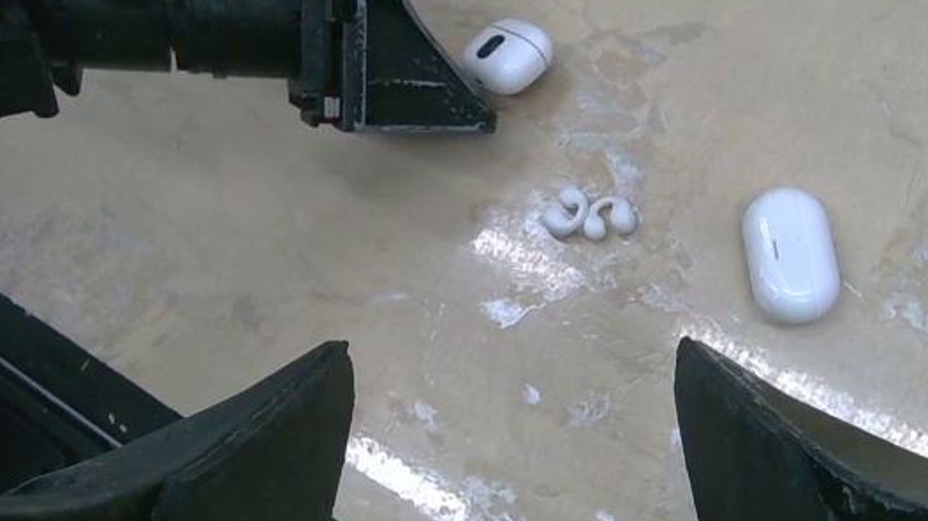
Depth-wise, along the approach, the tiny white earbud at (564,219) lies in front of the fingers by 0.176 m.
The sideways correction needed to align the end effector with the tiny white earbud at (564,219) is 0.026 m to the right.
